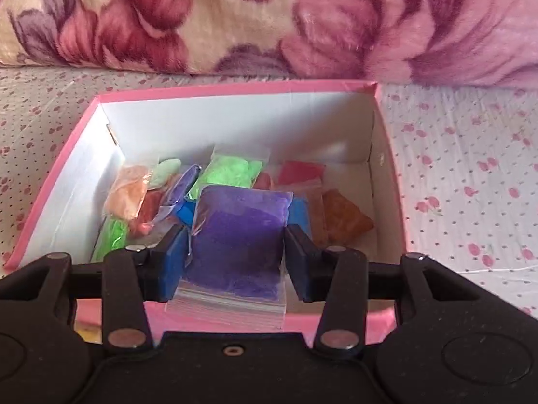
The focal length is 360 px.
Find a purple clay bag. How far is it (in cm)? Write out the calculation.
Position in the image: (237, 239)
Endpoints: (224, 323), (240, 187)
Size in the image = √((240 − 224)² + (323 − 187)²) = 137 px
Real size ≈ 5.6 cm
Distance from the camera = focal length × real size / size in the image = 360 × 5.6 / 137 = 14.7 cm
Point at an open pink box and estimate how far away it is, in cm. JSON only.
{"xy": [387, 148], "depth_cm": 25.3}
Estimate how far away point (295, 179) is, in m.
0.345
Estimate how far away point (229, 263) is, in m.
0.132
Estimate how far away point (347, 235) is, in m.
0.286
